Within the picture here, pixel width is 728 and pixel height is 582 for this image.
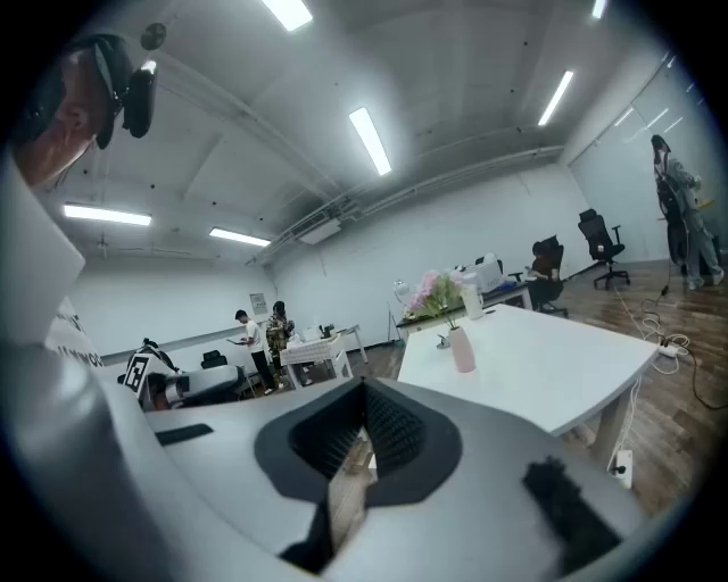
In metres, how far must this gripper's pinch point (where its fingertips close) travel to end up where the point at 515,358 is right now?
0.511

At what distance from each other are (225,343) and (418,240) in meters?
4.689

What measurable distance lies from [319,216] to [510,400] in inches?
139.92

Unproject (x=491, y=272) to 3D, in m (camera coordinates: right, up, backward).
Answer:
(1.106, 0.162, -1.306)

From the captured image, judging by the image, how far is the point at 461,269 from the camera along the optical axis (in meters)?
1.544

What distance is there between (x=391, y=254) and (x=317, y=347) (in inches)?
93.33

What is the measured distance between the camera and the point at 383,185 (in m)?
3.171

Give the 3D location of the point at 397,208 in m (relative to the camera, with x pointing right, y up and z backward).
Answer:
(0.685, 1.780, -3.479)

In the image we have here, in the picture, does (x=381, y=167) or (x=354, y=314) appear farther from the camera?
(x=354, y=314)

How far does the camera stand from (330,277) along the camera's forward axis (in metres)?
4.089

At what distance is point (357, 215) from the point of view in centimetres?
325.9

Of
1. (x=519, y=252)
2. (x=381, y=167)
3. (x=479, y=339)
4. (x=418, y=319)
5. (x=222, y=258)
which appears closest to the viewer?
(x=479, y=339)

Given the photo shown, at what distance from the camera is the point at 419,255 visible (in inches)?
132.69

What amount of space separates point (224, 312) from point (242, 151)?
3262 mm

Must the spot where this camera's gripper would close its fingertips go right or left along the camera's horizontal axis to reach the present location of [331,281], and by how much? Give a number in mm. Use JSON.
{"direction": "left", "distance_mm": 820}

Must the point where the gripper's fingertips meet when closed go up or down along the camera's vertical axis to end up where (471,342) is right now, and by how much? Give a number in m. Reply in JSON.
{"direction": "down", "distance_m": 0.149}

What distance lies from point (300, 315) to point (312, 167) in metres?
3.500

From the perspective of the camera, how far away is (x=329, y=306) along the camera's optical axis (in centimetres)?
412.1

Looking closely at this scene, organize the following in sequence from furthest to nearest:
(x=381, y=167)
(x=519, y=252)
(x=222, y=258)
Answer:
(x=222, y=258) → (x=519, y=252) → (x=381, y=167)

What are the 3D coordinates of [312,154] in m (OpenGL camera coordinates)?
(-0.797, 2.033, -2.094)

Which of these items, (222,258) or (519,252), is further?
(222,258)

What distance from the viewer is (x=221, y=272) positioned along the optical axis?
11.091 feet

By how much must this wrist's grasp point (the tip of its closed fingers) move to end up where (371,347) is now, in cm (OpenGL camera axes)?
(13.1, -123.4, -367.1)

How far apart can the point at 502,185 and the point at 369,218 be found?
3.012 meters

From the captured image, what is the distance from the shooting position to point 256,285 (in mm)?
4275

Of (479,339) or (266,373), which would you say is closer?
(479,339)

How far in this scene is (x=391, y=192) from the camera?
3.174 meters
